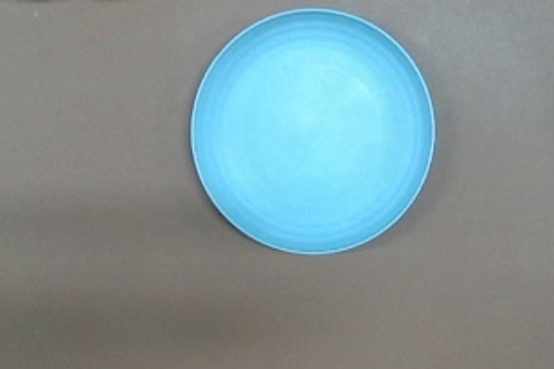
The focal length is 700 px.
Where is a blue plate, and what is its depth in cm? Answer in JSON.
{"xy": [313, 130], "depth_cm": 59.4}
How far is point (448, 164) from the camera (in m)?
0.597
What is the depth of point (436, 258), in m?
0.612
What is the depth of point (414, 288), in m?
0.617
